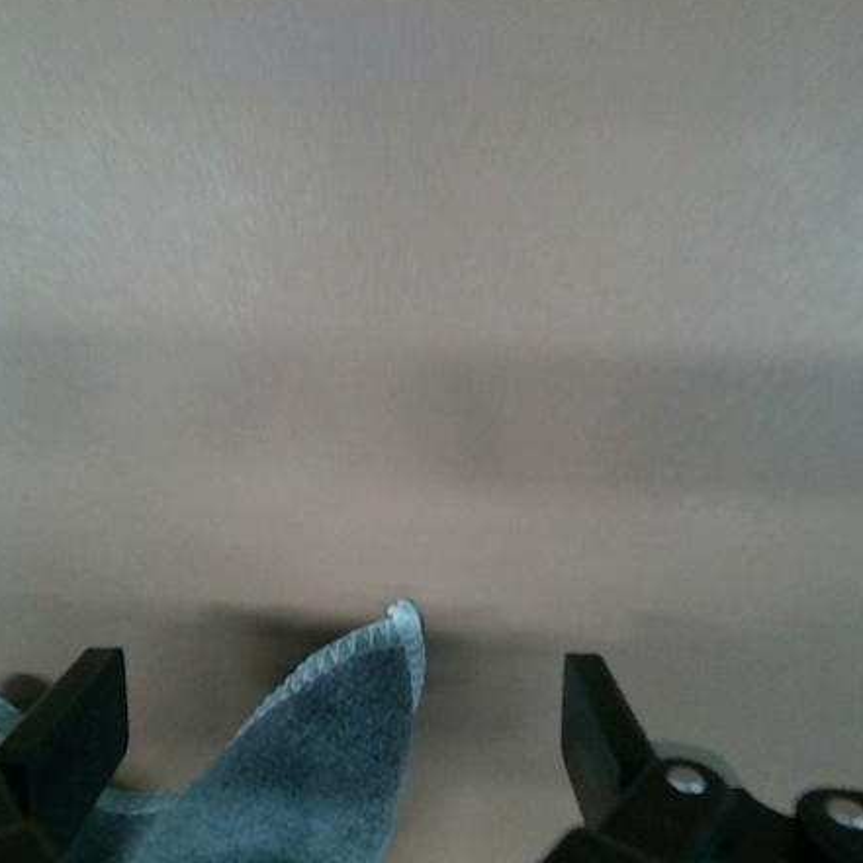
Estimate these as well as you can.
**Measure how far the towel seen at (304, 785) is from the gripper's fingertips.
a. 2.8 centimeters
b. 1.3 centimeters**
a. 2.8 centimeters

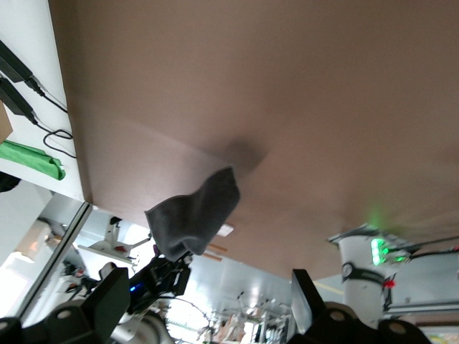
**Measure how far the towel seen at (183, 222) is from the gripper's fingertips.
a. 27.6 centimeters
b. 72.3 centimeters
c. 44.7 centimeters**
c. 44.7 centimeters

